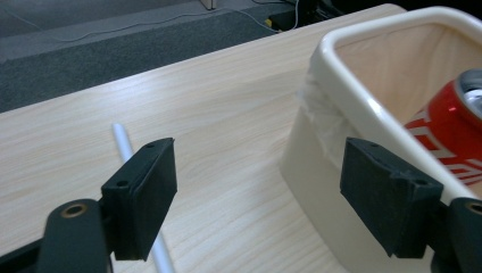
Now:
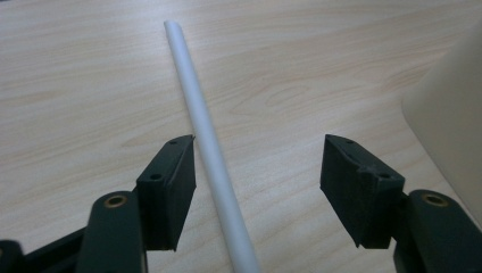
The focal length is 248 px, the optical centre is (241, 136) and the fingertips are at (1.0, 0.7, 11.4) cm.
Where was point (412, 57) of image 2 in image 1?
[287, 127]
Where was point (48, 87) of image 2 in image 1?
[25, 185]
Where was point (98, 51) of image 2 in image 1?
[62, 151]
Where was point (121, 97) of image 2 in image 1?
[82, 186]
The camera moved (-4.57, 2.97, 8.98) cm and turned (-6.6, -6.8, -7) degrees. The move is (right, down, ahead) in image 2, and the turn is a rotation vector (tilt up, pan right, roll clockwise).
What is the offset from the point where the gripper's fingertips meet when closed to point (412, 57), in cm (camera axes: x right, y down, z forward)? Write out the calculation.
Same point in image 1: (287, 127)
Lens distortion: small
Corrected for the turn = (287, 127) rotated by (6.6, 6.8, 7) degrees = (321, 105)
Shift in x = 321 - 412 = -91 px
Pixels from centre = 321 - 241 = 80 px
Depth = (focal length · move right - pixels from centre · move ahead) / shift = (248 · (-4.57) - 80 · 8.98) / (-91) = (-1133.36 - 718.4) / (-91) = -1851.76 / (-91) = 20.3 cm
Right of the camera ≈ 14.2 cm
Down from the camera ≈ -6.6 cm
From the fingertips = (right, down, depth) - fingertips = (14.2, -6.6, 20.3) - (1.0, 0.7, 11.4) = (13.2, -7.3, 8.9) cm
Would the fingertips close on that exact spot? no
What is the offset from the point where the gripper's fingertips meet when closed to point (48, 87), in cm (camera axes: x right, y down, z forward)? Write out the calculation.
Same point in image 1: (25, 185)
Lens distortion: small
Corrected for the turn = (25, 185) rotated by (6.6, 6.8, 7) degrees = (72, 131)
Shift in y = 131 - 87 = 44 px
Pixels from centre = 131 - 136 = -5 px
Depth = (focal length · move down - pixels from centre · move ahead) / shift = (248 · 2.97 - (-5) · 8.98) / 44 = (736.56 - (-44.9)) / 44 = 781.46 / 44 = 17.8 cm
Right of the camera ≈ -14.0 cm
Down from the camera ≈ -3.6 cm
From the fingertips = (right, down, depth) - fingertips = (-14.0, -3.6, 17.8) - (1.0, 0.7, 11.4) = (-15.0, -4.3, 6.4) cm
Would the fingertips close on that exact spot? no
